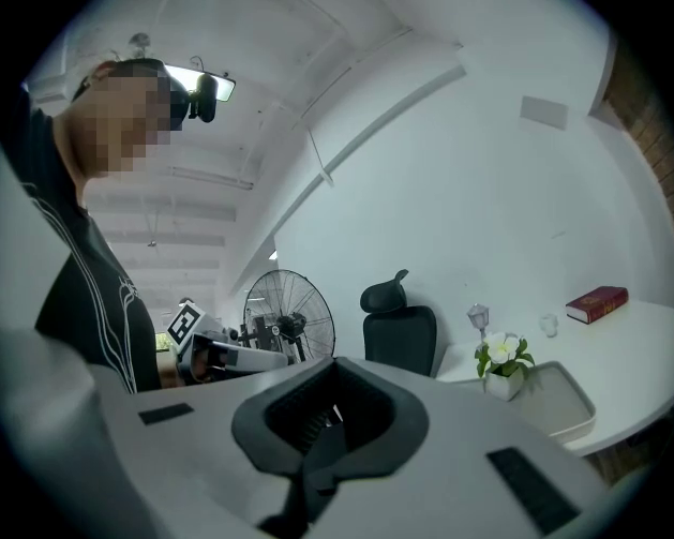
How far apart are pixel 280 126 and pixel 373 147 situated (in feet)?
4.98

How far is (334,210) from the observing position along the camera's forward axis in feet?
3.68

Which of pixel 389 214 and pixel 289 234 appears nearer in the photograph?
pixel 389 214

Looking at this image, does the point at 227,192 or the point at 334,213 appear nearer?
the point at 334,213

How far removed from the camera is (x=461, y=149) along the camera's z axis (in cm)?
55.6

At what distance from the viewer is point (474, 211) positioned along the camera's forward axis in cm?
55.5

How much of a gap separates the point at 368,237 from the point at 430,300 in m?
0.49

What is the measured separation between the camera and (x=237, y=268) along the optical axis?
2.72 meters

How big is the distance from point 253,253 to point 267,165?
1215 mm

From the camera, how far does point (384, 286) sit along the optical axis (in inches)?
28.44

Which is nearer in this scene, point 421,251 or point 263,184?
point 421,251

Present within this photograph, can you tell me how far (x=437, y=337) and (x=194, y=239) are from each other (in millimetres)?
4680

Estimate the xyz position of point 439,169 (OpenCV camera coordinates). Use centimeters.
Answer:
(50.2, -49.2, 64.2)

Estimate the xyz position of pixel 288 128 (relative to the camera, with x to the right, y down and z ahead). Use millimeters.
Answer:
(-585, -1706, 1555)

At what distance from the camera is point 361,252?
96.8 centimetres

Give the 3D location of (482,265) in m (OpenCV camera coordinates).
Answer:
(0.607, -0.020, 0.539)

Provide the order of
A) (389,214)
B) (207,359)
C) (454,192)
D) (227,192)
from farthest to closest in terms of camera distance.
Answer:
(227,192) > (389,214) > (454,192) > (207,359)

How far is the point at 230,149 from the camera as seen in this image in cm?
166.2

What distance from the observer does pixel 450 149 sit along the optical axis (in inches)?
23.32

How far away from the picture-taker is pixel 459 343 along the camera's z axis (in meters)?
0.59

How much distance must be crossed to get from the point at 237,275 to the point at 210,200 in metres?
1.53

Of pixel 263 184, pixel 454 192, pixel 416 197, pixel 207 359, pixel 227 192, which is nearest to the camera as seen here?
pixel 207 359

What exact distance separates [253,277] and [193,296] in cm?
358.1
